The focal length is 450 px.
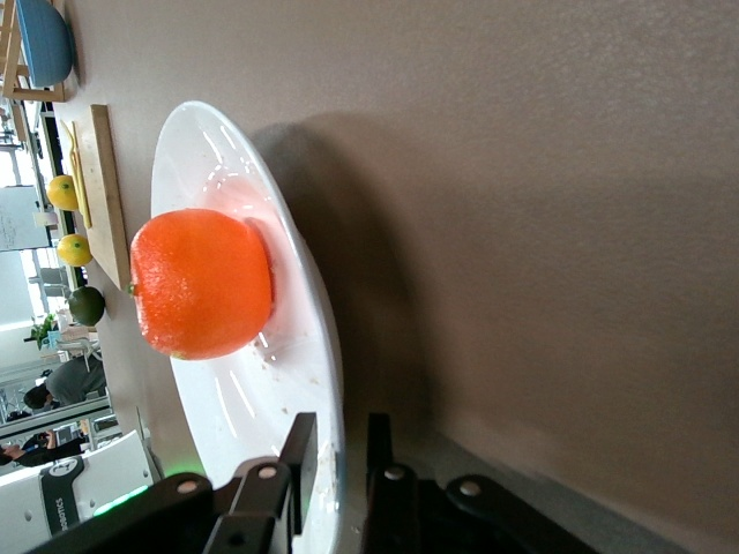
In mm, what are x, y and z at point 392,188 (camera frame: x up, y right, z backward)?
(30, 7, -150)

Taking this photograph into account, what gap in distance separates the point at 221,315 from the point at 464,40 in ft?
0.473

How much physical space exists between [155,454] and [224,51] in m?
0.713

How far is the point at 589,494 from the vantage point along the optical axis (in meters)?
0.110

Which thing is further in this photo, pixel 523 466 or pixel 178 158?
pixel 178 158

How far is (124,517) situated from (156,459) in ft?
2.489

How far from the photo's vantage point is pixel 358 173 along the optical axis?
163mm

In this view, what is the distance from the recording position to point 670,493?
9.5 cm

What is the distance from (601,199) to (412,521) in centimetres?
7.9

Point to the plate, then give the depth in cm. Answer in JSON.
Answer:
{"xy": [231, 162], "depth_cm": 21.1}

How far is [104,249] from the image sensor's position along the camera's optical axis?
2.218 feet

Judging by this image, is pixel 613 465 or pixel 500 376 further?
pixel 500 376

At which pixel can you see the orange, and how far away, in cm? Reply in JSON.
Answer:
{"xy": [202, 283], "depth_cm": 18.9}

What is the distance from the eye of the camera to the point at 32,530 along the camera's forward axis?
0.638 m

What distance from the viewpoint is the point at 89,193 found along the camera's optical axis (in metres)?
0.702

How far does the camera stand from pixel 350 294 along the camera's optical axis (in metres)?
0.180

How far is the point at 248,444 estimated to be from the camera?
26.4 centimetres

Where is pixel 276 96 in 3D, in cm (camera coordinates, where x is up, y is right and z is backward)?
(8.3, -4.3, -20.1)
